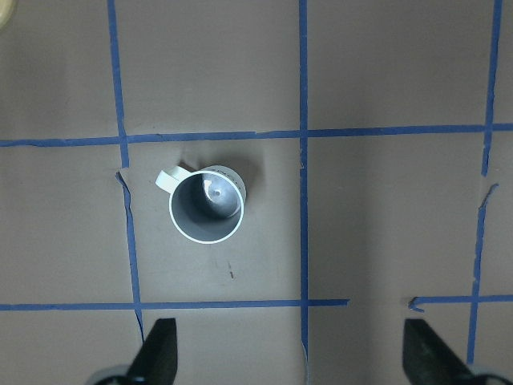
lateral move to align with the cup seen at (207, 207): Left 8.6 centimeters.
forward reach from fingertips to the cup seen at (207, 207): 35.2 centimeters.
